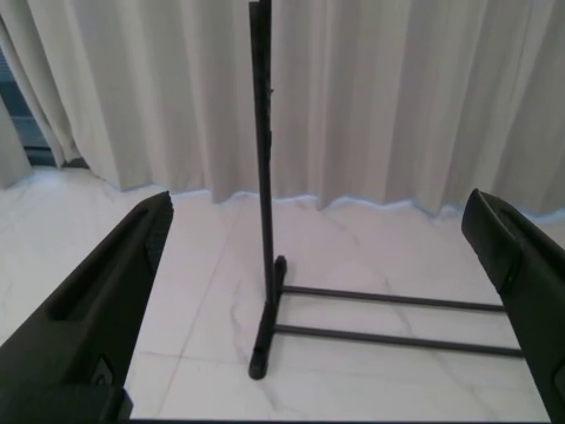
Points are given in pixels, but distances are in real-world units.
dist pixel <119, 165> to pixel <380, 397>	1.24 m
dist pixel <438, 74> to pixel <343, 70>	0.31 m
dist pixel <244, 211> to pixel <427, 201>	0.69 m
pixel <427, 201> or pixel <438, 74> farther away	pixel <427, 201>
closest between pixel <290, 34> and pixel <380, 397>	pixel <380, 397>
pixel <343, 70> distance to camera	1.25 m
pixel <244, 211> distance from viewpoint	1.45 m
